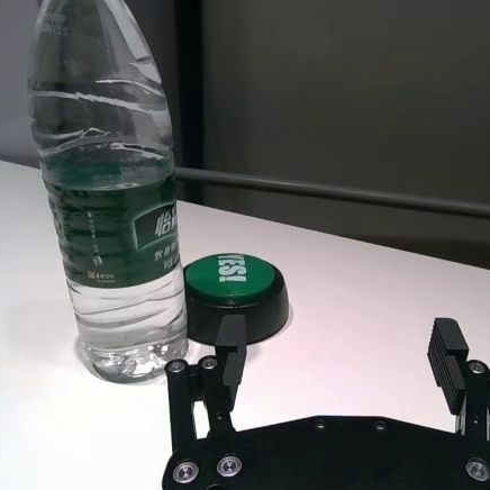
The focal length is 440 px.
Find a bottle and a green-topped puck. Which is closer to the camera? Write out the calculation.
Bottle: pixel (98, 103), depth ≈ 17.3 cm
Green-topped puck: pixel (228, 283), depth ≈ 27.3 cm
Comparison: 17.3 < 27.3
Answer: bottle
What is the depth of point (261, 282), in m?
0.281
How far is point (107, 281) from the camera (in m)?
0.205
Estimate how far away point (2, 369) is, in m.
0.255
